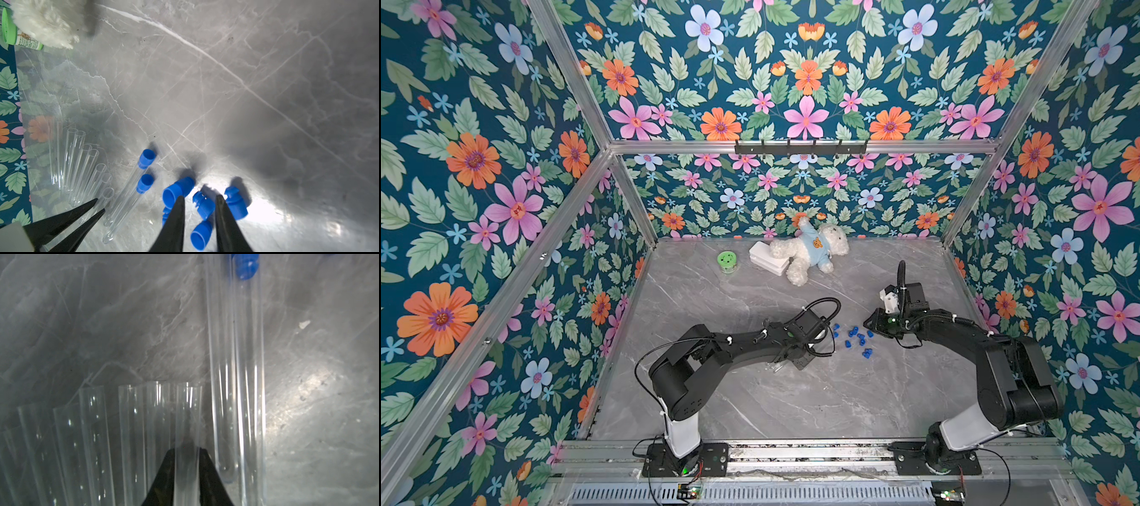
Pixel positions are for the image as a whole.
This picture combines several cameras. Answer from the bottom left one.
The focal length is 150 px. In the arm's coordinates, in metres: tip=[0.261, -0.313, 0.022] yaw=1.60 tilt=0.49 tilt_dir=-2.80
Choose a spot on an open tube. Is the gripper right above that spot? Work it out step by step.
Open tube: at (187, 412)
Spot straight below the gripper: (194, 449)
Offset right in the image ~ -0.004 m
Offset up in the image ~ 0.023 m
Image right, in the arm's axes = (cos(yaw), sin(yaw)) = (cos(1.60), sin(1.60)) = (-0.029, 1.000)
Image up, in the arm's axes = (-sin(yaw), cos(yaw)) = (-1.000, -0.029)
Move = offset right * image right + offset up * image up = -0.004 * (-0.029, 1.000) + 0.023 * (-1.000, -0.029) = (-0.023, -0.005) m
Target = tip + move = (0.261, -0.313) + (-0.023, -0.005) = (0.238, -0.318) m
Length of the move = sqrt((-0.023)**2 + (-0.005)**2) = 0.024 m
Lined up (within 0.02 m)? 0.024 >= 0.02, so no
